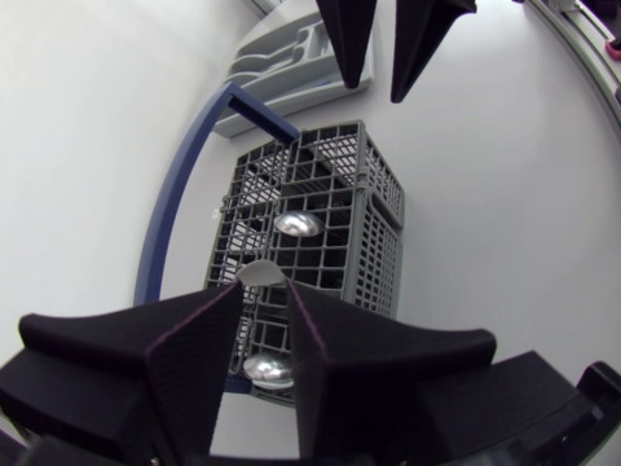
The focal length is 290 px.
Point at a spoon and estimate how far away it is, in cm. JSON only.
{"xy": [298, 224], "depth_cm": 19.6}
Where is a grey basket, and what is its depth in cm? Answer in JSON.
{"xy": [324, 176], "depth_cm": 23.6}
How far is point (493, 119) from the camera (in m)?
0.26
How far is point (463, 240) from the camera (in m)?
0.24
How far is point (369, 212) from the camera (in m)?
0.21
